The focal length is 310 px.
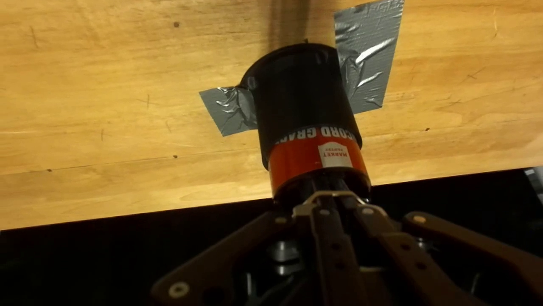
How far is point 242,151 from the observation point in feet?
1.16

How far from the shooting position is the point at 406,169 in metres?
0.45

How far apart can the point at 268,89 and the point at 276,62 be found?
0.02 metres

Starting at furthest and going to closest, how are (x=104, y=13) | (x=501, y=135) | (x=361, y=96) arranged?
(x=501, y=135), (x=361, y=96), (x=104, y=13)

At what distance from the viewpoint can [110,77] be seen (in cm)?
23.7

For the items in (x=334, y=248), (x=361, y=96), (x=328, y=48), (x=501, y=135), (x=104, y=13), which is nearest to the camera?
(x=334, y=248)

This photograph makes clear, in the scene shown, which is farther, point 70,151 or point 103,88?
point 70,151

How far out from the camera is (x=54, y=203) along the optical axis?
1.314 ft

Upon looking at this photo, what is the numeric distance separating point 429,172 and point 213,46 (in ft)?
1.26

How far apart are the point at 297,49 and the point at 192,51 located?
77 millimetres

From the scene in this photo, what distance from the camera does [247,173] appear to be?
1.312 feet

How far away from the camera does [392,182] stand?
0.48 m

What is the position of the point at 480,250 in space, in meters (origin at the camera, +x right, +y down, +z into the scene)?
(0.068, 0.031, 0.102)

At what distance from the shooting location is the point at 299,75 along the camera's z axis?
0.740 ft

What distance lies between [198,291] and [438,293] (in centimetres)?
6.1

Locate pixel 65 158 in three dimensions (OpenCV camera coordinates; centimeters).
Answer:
(-21.3, 0.3, 32.1)

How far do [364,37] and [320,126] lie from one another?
85 mm

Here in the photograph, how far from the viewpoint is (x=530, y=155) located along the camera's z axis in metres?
0.47

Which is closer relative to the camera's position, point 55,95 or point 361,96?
point 55,95

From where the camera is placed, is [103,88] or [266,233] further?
[103,88]

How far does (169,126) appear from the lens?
0.30 metres

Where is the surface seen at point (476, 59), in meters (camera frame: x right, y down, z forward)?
(0.180, -0.084, 0.274)

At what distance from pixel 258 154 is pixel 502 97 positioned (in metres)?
0.27
